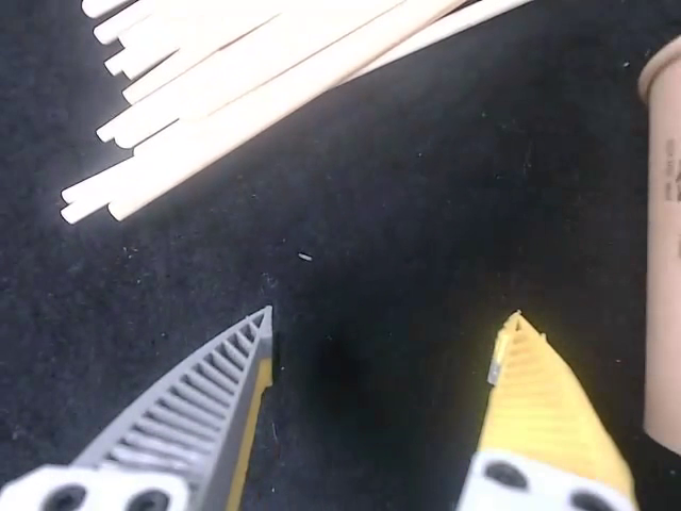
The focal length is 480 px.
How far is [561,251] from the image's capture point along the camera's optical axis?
13.8 cm

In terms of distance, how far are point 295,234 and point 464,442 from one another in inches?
2.96

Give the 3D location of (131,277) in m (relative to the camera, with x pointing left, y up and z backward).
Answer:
(0.060, -0.008, -0.148)

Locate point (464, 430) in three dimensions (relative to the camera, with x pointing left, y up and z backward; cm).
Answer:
(-3.7, -4.9, -13.3)

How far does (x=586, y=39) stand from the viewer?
0.149m

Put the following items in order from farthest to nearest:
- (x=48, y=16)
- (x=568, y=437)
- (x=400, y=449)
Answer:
(x=48, y=16), (x=400, y=449), (x=568, y=437)

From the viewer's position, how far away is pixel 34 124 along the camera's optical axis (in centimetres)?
15.8

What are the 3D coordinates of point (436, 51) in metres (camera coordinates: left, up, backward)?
(-0.034, 0.062, -0.153)

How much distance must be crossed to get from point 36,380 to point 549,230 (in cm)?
15.7

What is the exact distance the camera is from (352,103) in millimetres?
152

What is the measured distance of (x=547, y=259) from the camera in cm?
13.8

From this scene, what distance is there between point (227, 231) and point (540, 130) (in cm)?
9.9

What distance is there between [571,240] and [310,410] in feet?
0.292

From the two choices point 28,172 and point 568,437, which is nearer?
point 568,437

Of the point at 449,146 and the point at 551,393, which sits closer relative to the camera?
the point at 551,393

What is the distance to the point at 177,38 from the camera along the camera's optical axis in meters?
0.152

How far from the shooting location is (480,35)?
15.2cm

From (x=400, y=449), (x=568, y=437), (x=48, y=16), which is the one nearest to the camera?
(x=568, y=437)

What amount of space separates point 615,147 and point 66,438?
181 millimetres

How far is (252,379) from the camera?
107 millimetres

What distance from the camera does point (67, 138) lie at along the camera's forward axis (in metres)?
0.156

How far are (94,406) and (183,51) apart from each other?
0.361 feet
